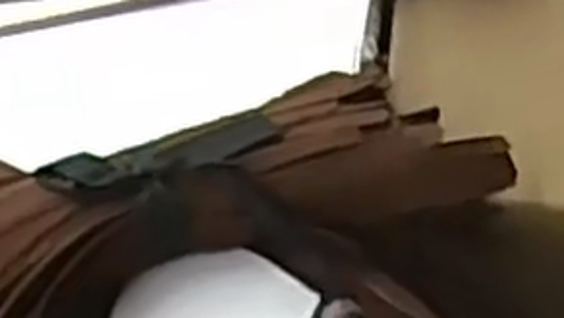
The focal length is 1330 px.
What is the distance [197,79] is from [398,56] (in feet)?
0.371

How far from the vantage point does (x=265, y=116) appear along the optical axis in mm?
610

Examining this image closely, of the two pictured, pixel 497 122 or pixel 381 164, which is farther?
pixel 497 122

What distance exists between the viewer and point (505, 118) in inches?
27.22

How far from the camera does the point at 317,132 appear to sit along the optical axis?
601mm

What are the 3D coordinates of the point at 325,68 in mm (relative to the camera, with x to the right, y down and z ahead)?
(23, -48, 695)

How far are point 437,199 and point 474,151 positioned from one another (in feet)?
0.097

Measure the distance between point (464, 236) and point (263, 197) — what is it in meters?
0.126

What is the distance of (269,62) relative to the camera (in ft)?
2.325

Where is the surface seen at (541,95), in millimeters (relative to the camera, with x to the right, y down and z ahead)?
(138, -34, 702)

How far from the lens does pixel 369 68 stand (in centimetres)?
69.0

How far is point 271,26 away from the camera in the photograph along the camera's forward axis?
0.738 meters

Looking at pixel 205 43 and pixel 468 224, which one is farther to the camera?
pixel 205 43

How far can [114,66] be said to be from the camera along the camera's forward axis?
0.734 meters

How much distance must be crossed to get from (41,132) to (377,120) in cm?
18.5

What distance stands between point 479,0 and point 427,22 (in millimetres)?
36

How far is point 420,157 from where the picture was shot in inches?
24.02

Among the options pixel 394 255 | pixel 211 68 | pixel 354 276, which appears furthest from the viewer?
pixel 211 68

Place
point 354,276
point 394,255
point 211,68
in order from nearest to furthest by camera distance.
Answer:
point 354,276 → point 394,255 → point 211,68

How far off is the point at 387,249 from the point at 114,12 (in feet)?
0.803

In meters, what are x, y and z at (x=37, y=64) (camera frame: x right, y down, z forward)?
(-0.136, -0.053, 0.743)

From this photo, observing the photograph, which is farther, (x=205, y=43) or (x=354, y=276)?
(x=205, y=43)

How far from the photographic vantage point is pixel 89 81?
2.376 feet
